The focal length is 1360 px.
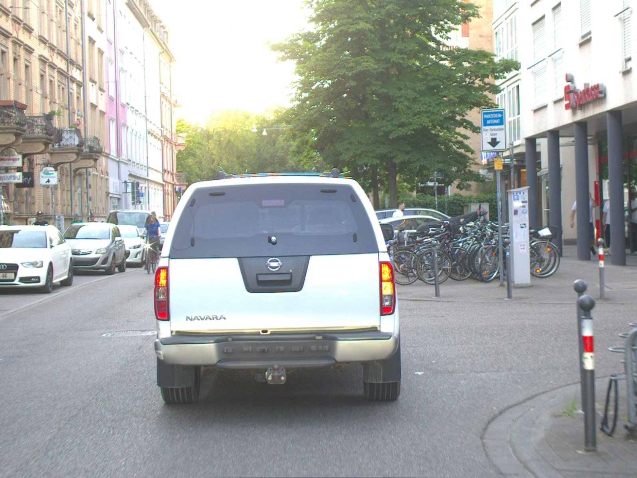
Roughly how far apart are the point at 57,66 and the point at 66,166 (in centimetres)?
509

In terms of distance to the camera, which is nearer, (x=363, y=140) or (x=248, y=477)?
(x=248, y=477)

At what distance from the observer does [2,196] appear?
4552cm

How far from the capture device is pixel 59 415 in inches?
411

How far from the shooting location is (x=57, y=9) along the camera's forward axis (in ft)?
187

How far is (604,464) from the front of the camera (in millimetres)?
8111

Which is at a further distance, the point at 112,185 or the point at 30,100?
the point at 112,185

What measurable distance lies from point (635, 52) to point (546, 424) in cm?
1820

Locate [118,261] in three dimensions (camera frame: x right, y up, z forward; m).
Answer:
(-5.59, -0.62, 38.15)

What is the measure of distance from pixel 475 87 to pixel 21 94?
1661 cm

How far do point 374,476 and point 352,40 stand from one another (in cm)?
4059

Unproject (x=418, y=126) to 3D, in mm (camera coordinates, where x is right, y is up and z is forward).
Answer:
(3334, 3750, 45642)

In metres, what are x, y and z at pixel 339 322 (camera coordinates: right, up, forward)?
(0.14, -0.58, 9.46)

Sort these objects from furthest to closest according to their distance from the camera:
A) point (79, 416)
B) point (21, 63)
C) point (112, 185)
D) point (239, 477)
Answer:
point (112, 185) → point (21, 63) → point (79, 416) → point (239, 477)

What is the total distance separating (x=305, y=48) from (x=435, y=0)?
5109mm

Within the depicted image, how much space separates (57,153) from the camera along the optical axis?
55735 millimetres

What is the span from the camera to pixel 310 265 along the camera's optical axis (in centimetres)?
945

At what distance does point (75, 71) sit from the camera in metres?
60.7

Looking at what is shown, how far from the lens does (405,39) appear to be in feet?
143

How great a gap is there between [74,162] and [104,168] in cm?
886

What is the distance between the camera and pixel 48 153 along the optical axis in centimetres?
5358

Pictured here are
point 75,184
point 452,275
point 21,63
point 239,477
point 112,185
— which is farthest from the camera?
point 112,185
